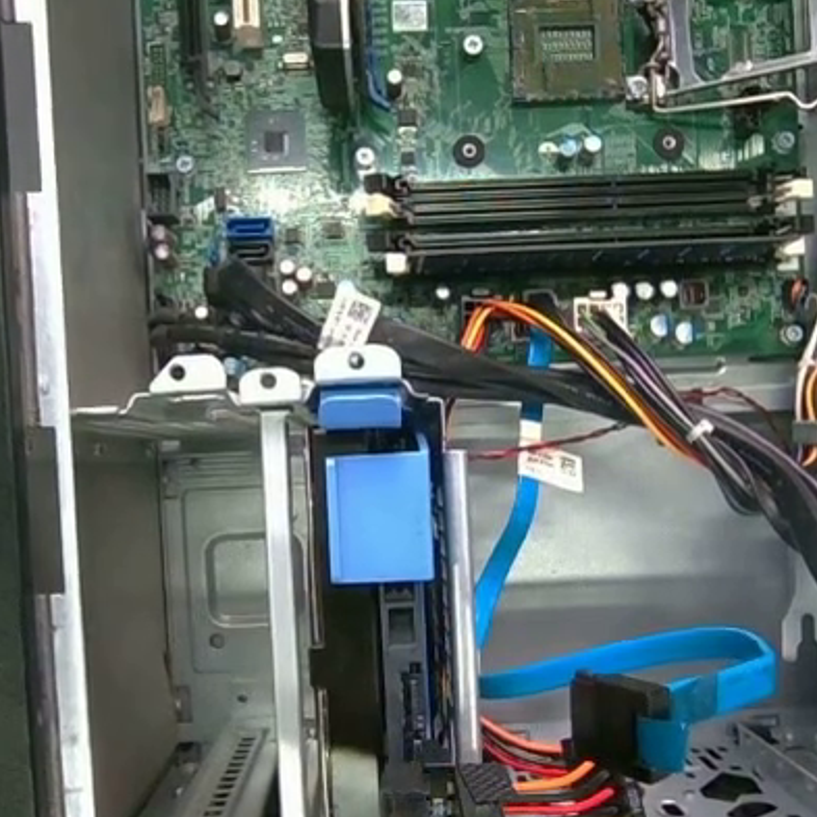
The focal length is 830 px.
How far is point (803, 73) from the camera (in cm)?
29.6
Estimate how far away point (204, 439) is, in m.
0.300
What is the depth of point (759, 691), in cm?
17.6
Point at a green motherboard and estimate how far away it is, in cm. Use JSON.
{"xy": [491, 84], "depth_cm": 30.7}
